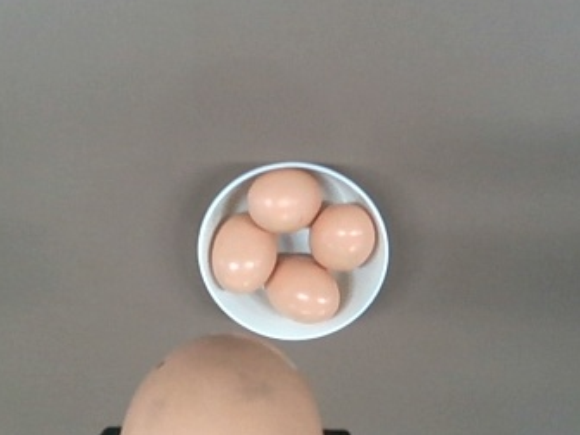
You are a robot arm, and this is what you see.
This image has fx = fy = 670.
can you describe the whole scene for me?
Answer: a white bowl holding four brownish-pink eggs sits on a plain grey-brown surface, seen from above. a large, smooth, rounded object of a similar colour pokes in at the bottom, with small dark bits on either side of it. the rest of the surface is empty.
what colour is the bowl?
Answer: white, maybe slightly bluish
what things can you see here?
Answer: there's a round bowl with four eggs in it, and a big rounded egg-like object at the bottom edge.
For the point at (256, 411) and the point at (556, 411), whose distance to the camera is larger?
Answer: point at (556, 411)
camera distance: the egg located at (223, 427) less than the point at (128, 382)? (Y/N)
Answer: Y
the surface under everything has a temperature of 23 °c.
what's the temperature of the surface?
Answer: the surface is at 23 °c.
